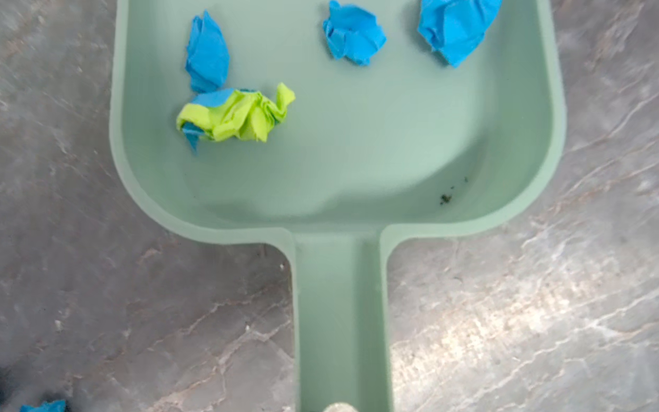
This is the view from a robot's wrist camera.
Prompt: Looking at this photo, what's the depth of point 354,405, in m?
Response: I'd estimate 0.095 m.

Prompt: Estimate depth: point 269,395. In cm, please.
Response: 16.7 cm, roughly.

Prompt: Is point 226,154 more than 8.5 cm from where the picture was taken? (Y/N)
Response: Y

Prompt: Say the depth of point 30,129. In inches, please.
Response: I'd say 7.1 in.

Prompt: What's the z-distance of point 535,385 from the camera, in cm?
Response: Roughly 15.6 cm.

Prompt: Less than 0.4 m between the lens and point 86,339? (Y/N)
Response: Y

